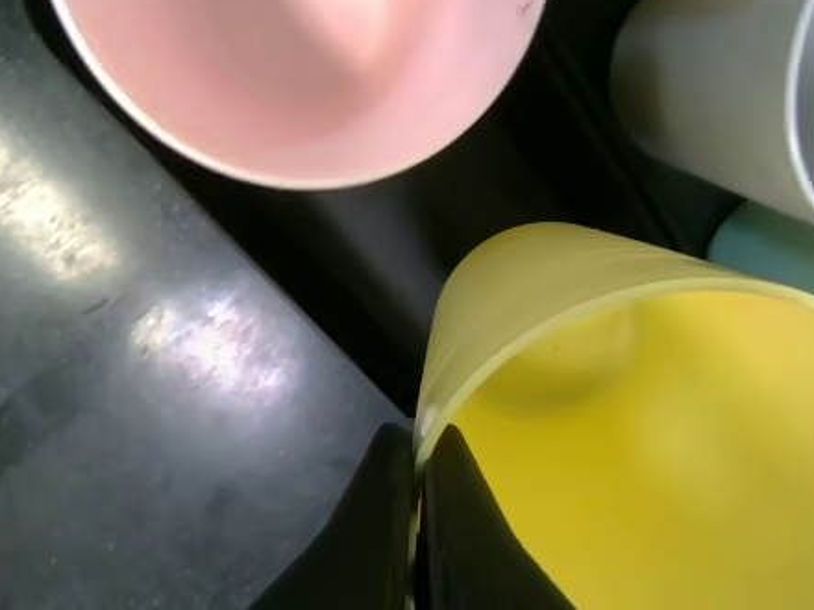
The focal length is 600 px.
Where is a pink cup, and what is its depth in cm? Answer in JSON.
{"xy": [306, 61], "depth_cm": 16.3}
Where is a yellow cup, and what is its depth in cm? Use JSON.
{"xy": [696, 418], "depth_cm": 13.5}
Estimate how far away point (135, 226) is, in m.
0.179
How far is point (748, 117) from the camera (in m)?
0.124
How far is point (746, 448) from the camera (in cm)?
12.3
